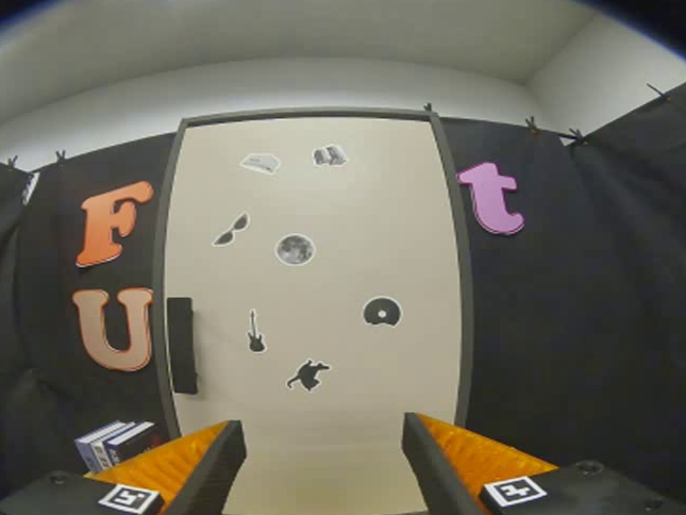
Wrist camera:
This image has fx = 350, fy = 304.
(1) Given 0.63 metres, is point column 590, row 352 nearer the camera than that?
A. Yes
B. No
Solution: B
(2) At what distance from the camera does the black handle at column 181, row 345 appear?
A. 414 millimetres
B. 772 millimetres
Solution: A
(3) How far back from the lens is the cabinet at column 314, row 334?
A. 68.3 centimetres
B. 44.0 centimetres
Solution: B
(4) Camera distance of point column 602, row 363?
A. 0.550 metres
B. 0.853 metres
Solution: B
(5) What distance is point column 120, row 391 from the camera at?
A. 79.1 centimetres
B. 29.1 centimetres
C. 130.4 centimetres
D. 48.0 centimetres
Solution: A
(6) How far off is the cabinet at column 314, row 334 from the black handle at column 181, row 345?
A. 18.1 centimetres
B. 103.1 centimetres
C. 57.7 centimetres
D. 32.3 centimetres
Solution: A
